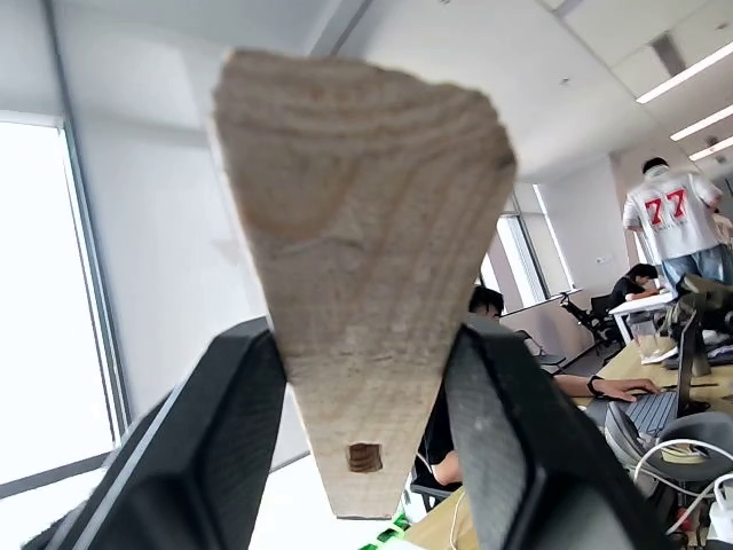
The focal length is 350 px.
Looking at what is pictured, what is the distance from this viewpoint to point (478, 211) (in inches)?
2.42

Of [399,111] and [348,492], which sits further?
[348,492]

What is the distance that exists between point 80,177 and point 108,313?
530 mm

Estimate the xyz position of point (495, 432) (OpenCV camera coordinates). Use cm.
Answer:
(2.3, 2.5, 6.3)

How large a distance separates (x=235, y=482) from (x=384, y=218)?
0.054 meters

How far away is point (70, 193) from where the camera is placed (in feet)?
4.222

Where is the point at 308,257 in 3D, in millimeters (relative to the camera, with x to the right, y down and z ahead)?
(-10, -7, 63)

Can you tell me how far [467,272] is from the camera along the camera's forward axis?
0.221ft

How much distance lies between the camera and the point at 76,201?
4.202ft

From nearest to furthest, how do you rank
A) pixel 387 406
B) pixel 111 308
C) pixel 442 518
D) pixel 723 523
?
pixel 387 406
pixel 723 523
pixel 442 518
pixel 111 308

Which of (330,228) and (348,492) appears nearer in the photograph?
(330,228)

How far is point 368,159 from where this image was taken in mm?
54

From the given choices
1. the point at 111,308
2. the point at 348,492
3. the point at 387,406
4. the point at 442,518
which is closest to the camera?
the point at 387,406

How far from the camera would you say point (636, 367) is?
1319mm

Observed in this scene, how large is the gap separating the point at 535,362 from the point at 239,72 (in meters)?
0.070

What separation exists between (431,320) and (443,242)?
1.8cm

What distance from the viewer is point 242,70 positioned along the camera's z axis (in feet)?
0.155

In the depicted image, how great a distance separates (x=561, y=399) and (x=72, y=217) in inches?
66.51

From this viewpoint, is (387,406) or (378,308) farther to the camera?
(387,406)

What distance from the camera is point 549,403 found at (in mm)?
61

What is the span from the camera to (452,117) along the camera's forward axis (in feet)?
0.178

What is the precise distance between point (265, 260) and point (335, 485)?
10.1 cm

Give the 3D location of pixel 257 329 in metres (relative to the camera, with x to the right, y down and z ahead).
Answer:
(-0.024, 0.008, 0.078)
